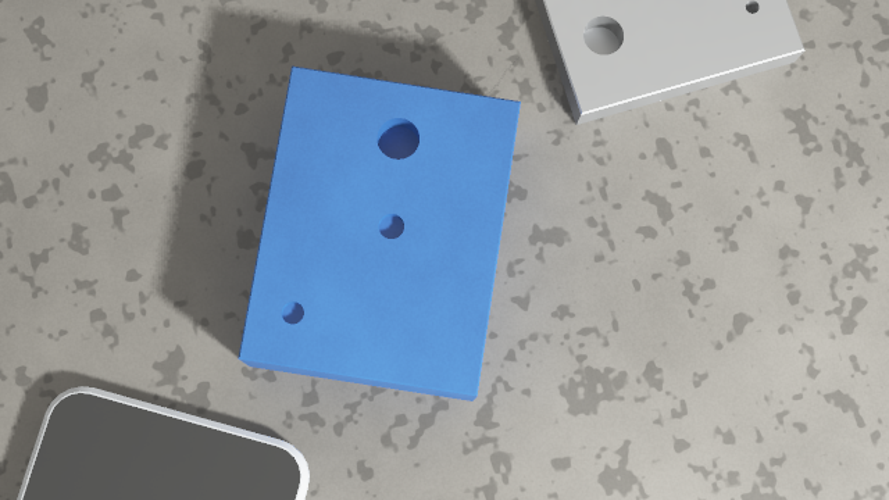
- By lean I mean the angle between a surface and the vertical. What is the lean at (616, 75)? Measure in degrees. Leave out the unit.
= 90
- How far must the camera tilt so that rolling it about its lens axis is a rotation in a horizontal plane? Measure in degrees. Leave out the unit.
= 10
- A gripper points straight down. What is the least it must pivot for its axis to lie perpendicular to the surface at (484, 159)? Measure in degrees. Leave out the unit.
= 0
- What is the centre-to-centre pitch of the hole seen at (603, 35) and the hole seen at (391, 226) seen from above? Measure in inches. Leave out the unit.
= 3.5
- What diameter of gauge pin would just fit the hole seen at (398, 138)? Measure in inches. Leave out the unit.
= 0.5
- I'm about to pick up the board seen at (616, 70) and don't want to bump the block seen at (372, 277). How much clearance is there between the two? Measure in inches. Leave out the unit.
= 0.7
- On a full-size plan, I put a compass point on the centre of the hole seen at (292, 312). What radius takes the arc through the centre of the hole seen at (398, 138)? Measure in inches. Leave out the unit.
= 2.3
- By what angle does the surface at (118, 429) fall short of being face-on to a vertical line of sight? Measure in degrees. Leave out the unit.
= 0
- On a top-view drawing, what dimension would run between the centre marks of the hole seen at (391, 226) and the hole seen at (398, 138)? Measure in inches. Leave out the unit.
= 1.0
